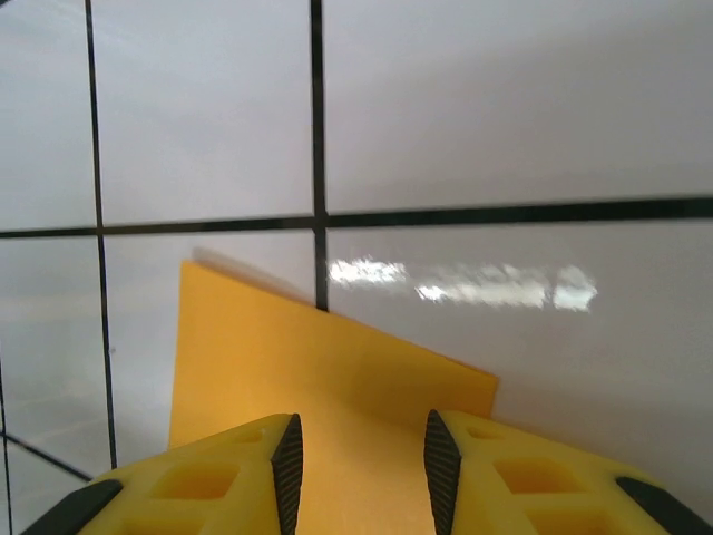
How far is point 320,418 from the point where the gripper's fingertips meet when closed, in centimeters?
2.1

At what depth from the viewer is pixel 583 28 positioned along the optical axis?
75 mm

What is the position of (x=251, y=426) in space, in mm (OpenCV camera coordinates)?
(-20, 29, 82)

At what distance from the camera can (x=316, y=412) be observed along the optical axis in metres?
0.111

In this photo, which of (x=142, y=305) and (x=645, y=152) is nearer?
(x=645, y=152)

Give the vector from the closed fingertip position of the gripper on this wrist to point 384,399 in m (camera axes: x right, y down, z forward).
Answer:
(0.005, -0.005, 0.008)

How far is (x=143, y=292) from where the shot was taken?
0.484 ft

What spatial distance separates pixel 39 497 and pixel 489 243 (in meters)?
0.236

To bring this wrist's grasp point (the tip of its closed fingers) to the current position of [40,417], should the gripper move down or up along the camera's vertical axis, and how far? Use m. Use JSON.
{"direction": "down", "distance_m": 0.031}

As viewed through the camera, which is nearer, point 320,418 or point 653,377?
point 653,377

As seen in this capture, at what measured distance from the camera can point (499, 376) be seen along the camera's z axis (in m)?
0.086

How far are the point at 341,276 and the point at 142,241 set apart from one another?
0.080m

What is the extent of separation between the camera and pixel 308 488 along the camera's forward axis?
11.5 centimetres

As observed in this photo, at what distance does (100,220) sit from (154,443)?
0.081m

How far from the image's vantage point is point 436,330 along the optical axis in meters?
0.093

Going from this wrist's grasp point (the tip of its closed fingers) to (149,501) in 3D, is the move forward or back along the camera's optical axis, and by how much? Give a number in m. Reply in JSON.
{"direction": "back", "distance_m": 0.034}

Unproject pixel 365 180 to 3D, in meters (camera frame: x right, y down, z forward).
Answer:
(0.002, -0.021, 0.099)

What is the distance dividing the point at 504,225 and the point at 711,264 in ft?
0.106

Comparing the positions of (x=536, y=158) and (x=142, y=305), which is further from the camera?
(x=142, y=305)

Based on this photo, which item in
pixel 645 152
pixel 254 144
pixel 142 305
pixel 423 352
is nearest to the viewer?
pixel 645 152

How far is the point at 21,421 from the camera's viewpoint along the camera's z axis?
207mm

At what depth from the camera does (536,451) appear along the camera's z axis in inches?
2.75

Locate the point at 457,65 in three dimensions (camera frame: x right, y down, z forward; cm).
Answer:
(2.0, -4.1, 8.6)

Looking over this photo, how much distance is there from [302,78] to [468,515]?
0.097 metres

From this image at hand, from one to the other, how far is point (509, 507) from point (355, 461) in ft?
0.185

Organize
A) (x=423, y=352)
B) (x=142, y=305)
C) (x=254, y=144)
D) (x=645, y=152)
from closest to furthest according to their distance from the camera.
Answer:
1. (x=645, y=152)
2. (x=423, y=352)
3. (x=254, y=144)
4. (x=142, y=305)

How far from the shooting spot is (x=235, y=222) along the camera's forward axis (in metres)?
0.122
